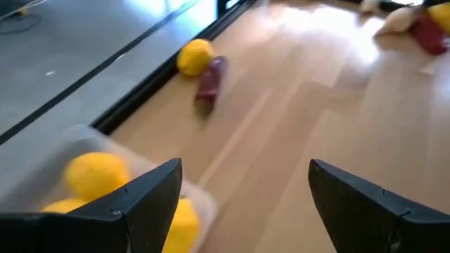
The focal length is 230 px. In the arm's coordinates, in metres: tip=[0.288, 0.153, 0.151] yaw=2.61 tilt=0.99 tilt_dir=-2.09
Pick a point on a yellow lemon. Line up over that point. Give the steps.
Yellow lemon: pixel (95, 173)
Going straight down, the gripper lands at: (240, 239)
Gap right in the image ≈ -0.146 m
Gap up in the image ≈ 0.051 m
Image right, in the arm's axes = (cos(yaw), sin(yaw)) = (cos(2.61), sin(2.61)) = (-0.862, 0.507)
Image up, in the arm's axes = (-sin(yaw), cos(yaw)) = (-0.507, -0.862)
Move = gap right × image right + gap up × image up = -0.146 × (-0.862, 0.507) + 0.051 × (-0.507, -0.862) = (0.100, -0.118) m
Goal = tip + move = (0.288, 0.153) + (0.100, -0.118) = (0.388, 0.035) m
Distance to move = √(0.100² + (-0.118)²) = 0.155 m
Lined up already (within 0.02 m)? 0.155 ≥ 0.02, so no
